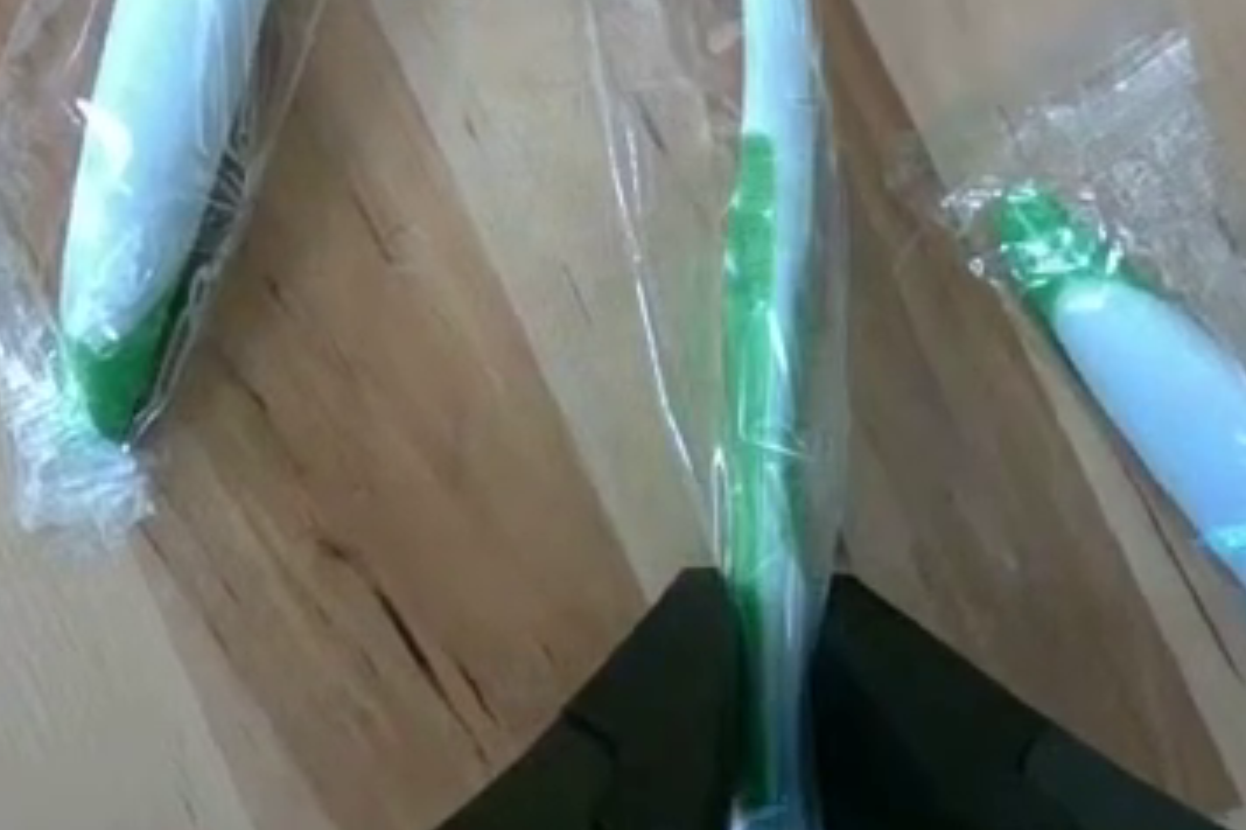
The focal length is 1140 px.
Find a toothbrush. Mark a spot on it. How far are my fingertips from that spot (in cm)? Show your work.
Where the fingertips would meet: at (777, 649), depth ≈ 11.0 cm
Toothbrush: at (162, 106), depth ≈ 10.6 cm
Ahead = object depth − fingertip depth = 10.6 − 11.0 = -0.4 cm
Right of the fingertips ≈ -5.8 cm
Down from the fingertips ≈ -5.1 cm
Distance = √(ahead² + right² + down²) = √((-0.4)² + (-5.8)² + (-5.1)²) = 7.7 cm
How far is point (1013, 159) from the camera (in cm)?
11.0
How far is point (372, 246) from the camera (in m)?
0.11
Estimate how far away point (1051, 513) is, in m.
0.11
